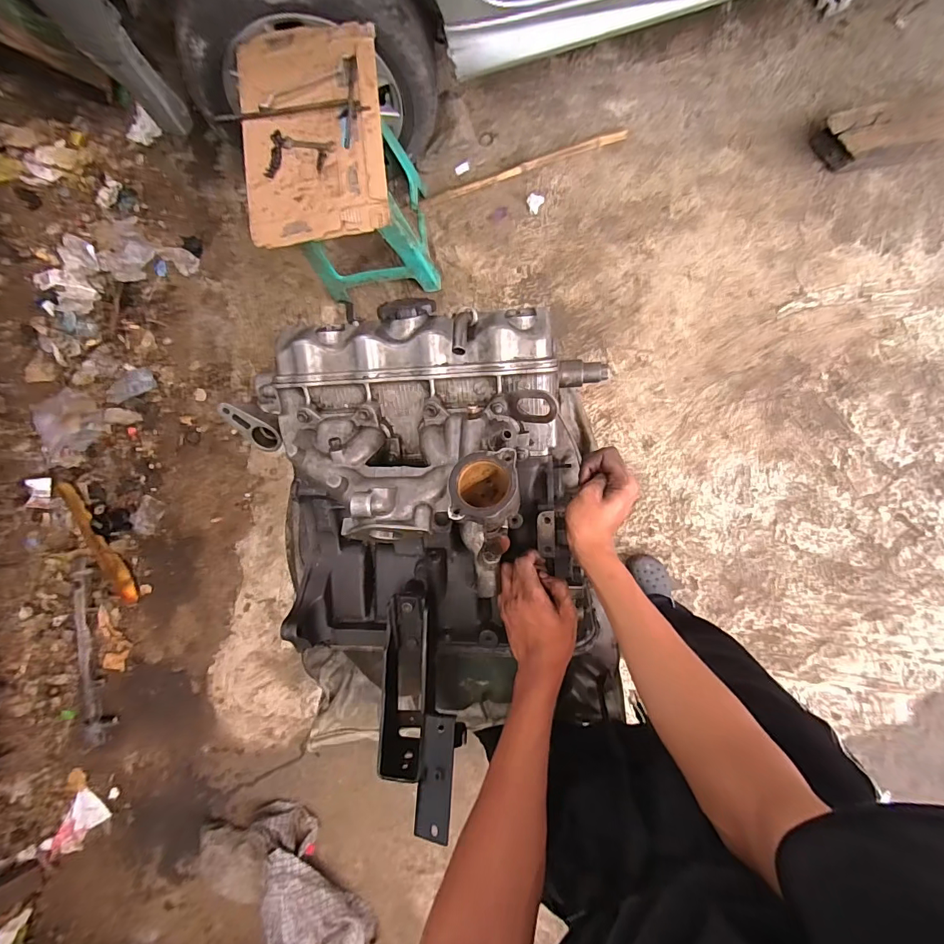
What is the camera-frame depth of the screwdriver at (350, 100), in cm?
89.1
